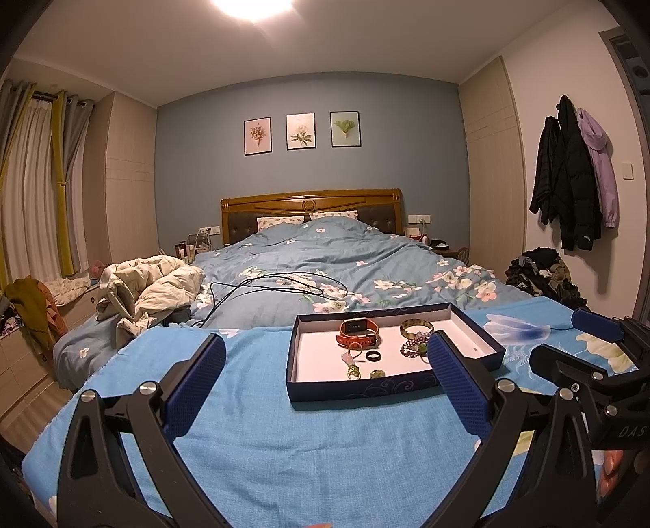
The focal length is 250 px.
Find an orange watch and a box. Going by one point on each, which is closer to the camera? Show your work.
Orange watch: pixel (350, 329), depth ≈ 42.3 cm
Box: pixel (317, 371), depth ≈ 32.6 cm
Comparison: 32.6 < 42.3
Closer to the camera: box
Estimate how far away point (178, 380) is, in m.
0.07
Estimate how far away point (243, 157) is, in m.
2.34
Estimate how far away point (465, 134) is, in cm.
225.6
